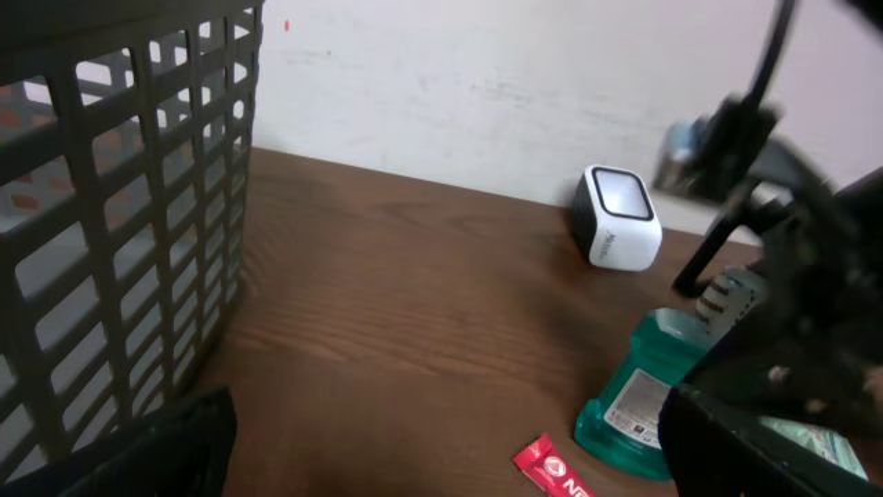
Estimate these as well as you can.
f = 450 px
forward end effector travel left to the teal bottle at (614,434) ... 156 mm
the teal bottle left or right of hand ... right
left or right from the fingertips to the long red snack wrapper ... right
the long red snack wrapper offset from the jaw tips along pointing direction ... 144 mm
